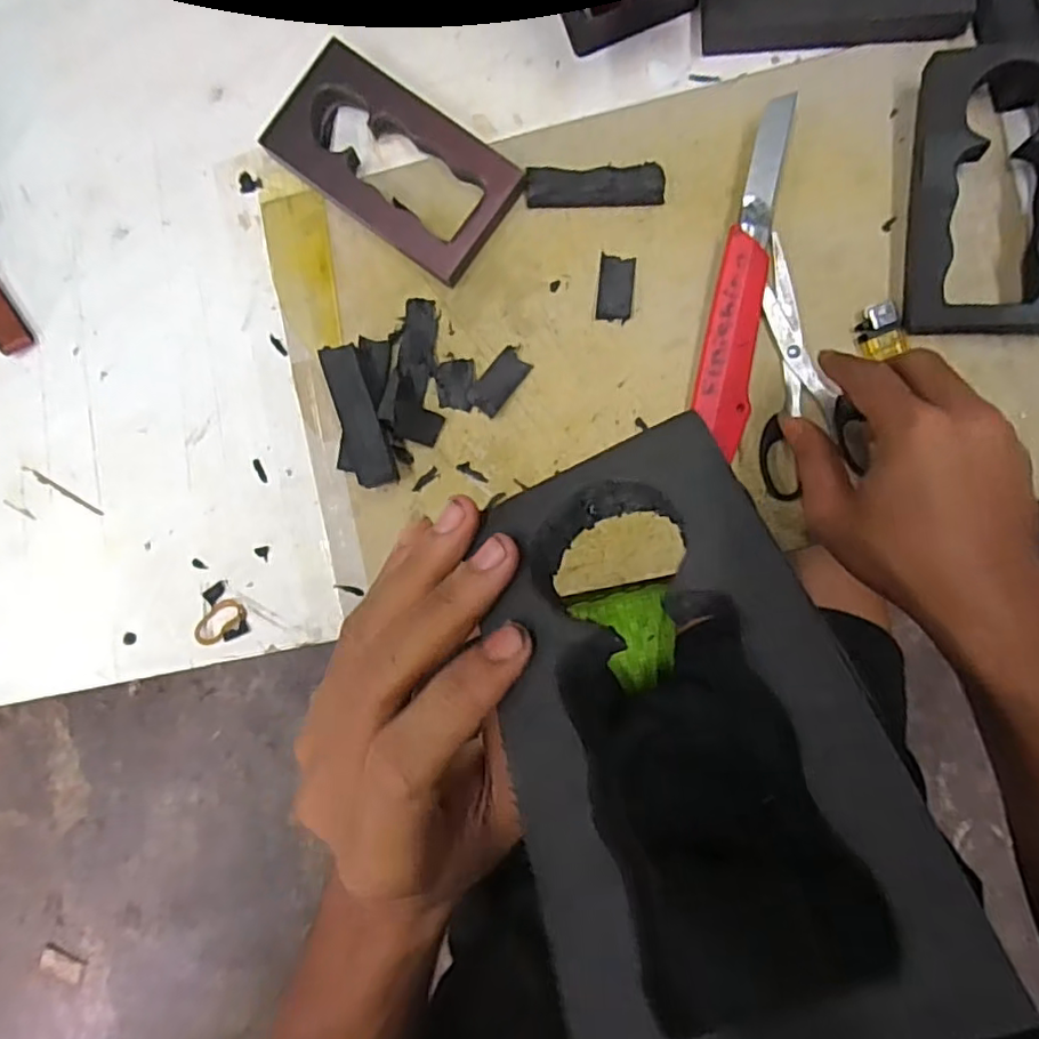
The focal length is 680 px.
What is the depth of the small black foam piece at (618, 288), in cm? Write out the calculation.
Endpoints: (618, 256), (611, 322)
Actual size ≈ 4.0 cm
Apparent size = √((618 − 611)² + (322 − 256)²) = 66 px
Depth = focal length × actual size ÷ apparent size = 680 × 4.0 ÷ 66 = 41.2 cm
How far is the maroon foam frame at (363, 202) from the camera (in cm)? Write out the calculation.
Endpoints: (294, 90), (492, 234)
Actual size ≈ 14.7 cm
Apparent size = √((492 − 294)² + (234 − 90)²) = 245 px
Depth = focal length × actual size ÷ apparent size = 680 × 14.7 ÷ 245 = 40.8 cm
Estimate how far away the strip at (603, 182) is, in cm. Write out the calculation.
Endpoints: (523, 190), (666, 185)
Actual size ≈ 8.6 cm
Apparent size = √((666 − 523)² + (190 − 185)²) = 143 px
Depth = focal length × actual size ÷ apparent size = 680 × 8.6 ÷ 143 = 40.9 cm
